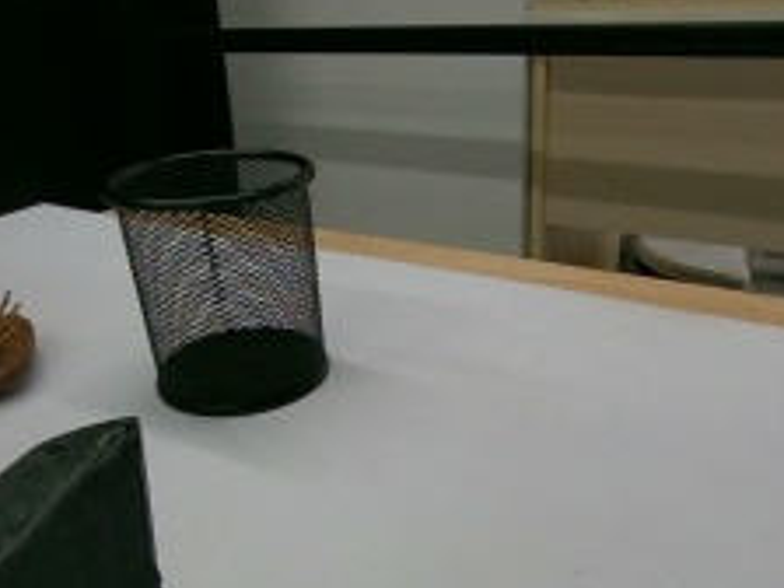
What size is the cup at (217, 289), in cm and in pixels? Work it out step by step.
Actual size: about 12.5 cm
Edges: (207, 151), (226, 413)
Apparent size = sqrt((226 - 207)^2 + (413 - 151)^2) = 263 px
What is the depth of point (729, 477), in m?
0.282
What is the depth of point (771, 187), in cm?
132.7
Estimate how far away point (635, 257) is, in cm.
202.7
